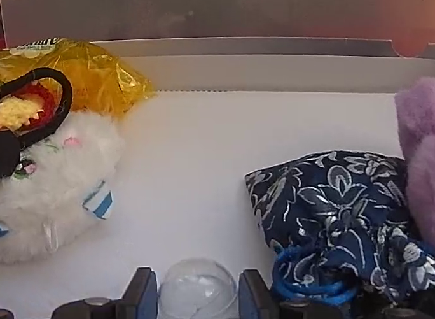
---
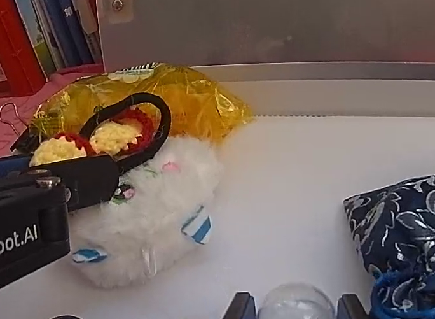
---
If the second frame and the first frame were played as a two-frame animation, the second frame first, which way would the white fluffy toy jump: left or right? Left
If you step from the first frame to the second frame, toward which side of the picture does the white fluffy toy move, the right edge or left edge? Right edge
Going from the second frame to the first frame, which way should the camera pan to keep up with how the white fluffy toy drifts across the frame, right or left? Left
